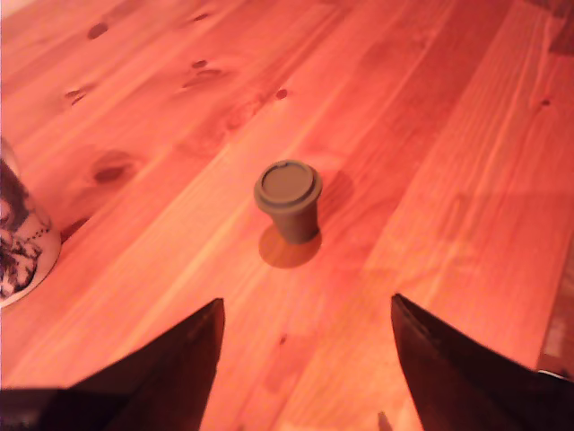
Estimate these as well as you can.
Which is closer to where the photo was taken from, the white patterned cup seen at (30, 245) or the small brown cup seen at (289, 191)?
The small brown cup

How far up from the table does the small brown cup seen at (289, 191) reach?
4.2 cm

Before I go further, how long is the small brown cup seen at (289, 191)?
4.6 cm

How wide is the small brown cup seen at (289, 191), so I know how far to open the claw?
3.1 cm

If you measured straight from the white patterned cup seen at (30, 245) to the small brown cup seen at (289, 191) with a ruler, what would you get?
15.8 cm

